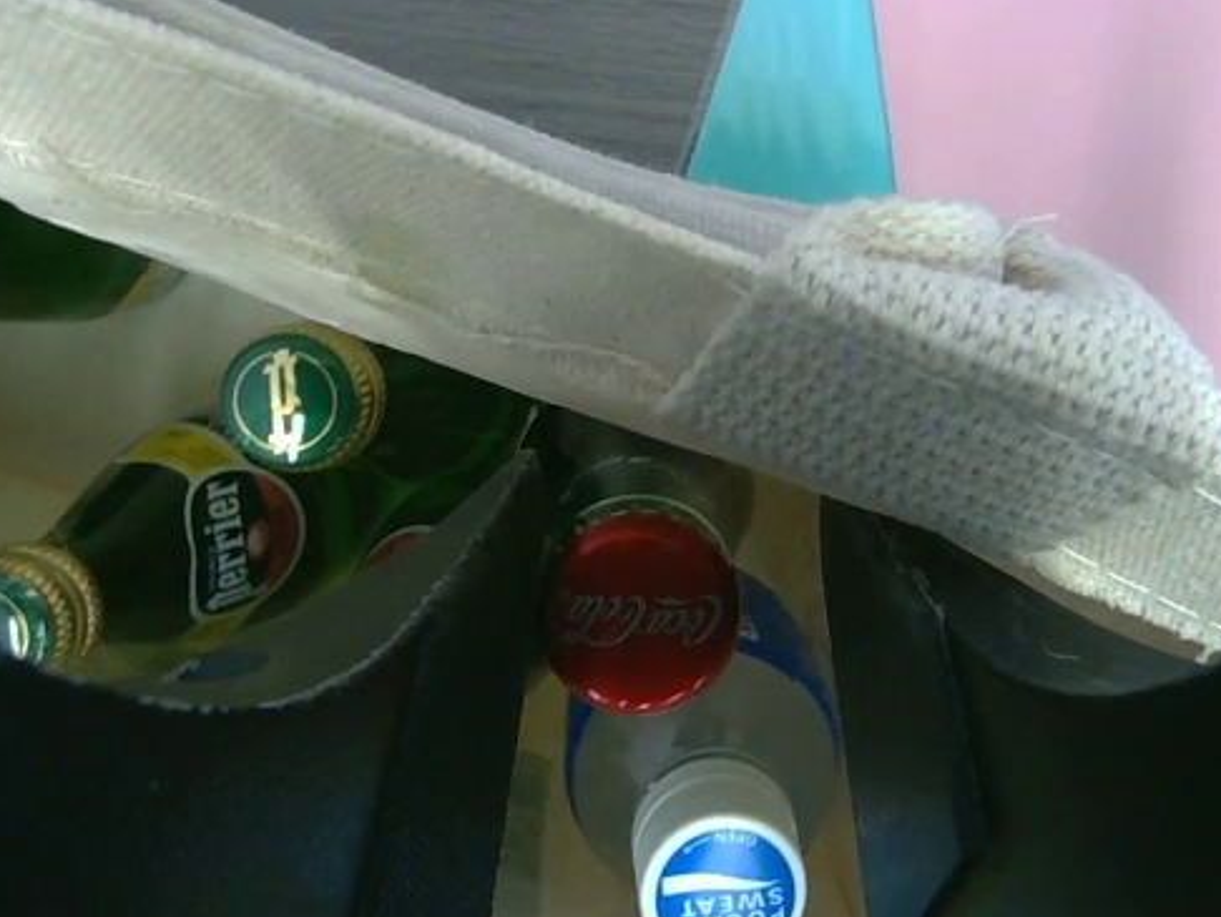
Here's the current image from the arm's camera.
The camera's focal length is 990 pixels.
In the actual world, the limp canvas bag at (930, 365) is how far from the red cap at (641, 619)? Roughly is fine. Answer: 7 centimetres.
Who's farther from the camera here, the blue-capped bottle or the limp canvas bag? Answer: The blue-capped bottle.
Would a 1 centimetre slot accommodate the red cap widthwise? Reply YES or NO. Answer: NO.
